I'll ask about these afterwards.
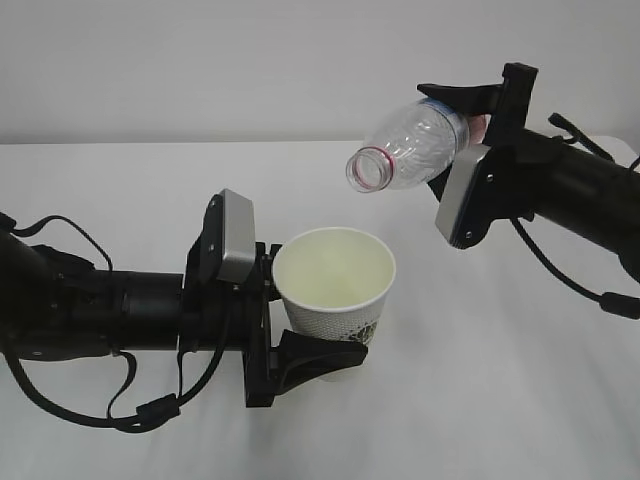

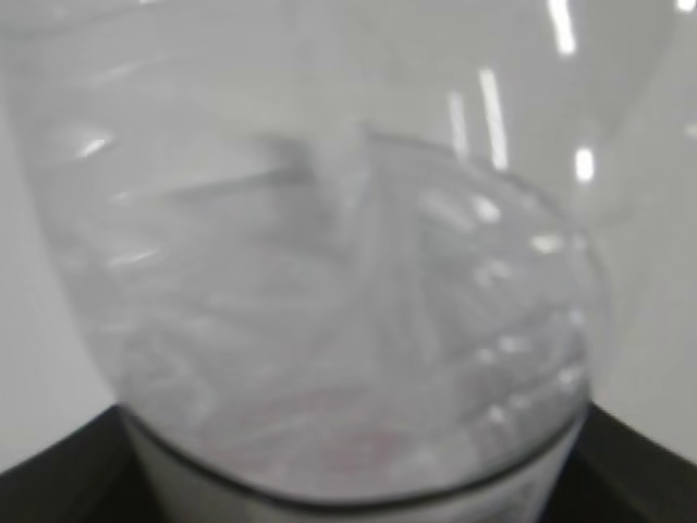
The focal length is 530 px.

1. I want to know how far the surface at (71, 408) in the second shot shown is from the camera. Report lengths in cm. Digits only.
23.2
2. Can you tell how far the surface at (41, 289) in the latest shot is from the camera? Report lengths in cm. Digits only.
23.1
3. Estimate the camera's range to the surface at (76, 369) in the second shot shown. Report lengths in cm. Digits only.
23.3
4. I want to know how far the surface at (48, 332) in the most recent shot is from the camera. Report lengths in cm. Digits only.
22.9
